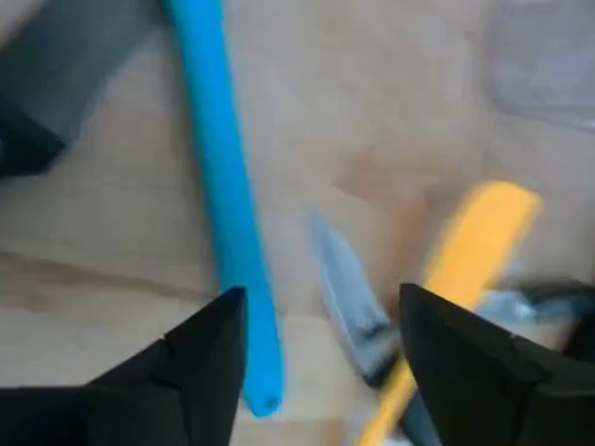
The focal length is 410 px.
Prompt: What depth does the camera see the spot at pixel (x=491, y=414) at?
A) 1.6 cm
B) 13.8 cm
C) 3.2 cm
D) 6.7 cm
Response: D

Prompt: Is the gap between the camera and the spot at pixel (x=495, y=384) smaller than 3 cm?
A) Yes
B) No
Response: B

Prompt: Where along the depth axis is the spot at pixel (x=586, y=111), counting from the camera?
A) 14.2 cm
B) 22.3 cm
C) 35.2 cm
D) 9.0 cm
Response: B

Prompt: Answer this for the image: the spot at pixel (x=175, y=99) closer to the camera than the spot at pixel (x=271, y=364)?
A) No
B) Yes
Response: B

